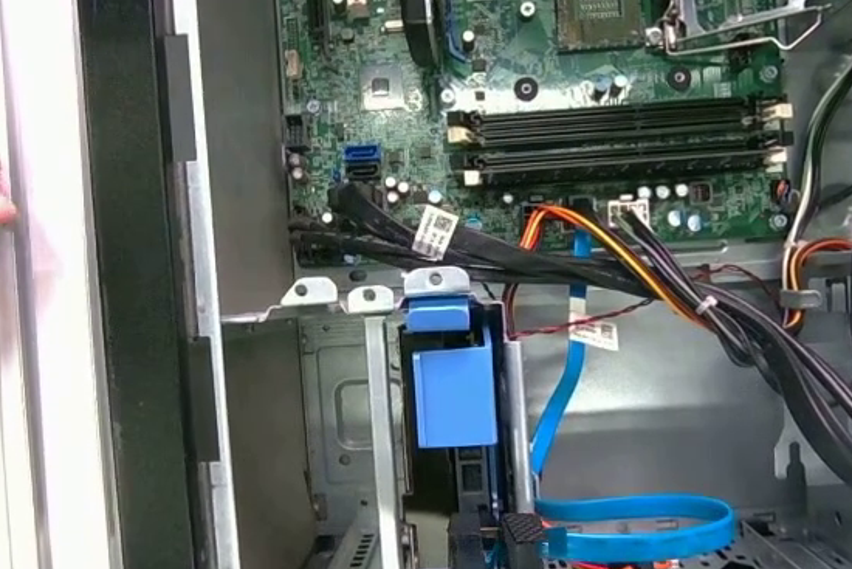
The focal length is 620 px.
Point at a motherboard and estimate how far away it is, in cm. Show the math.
Position in the image: (484, 73)
Endpoints: (285, 84), (783, 84)
Apparent size = 783 − 285 = 498 px
Actual size ≈ 24.5 cm
Distance from the camera = focal length × actual size ÷ apparent size = 620 × 24.5 ÷ 498 = 30.5 cm
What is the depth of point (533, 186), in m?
0.297
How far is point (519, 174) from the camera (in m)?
0.284
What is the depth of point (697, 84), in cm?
30.0
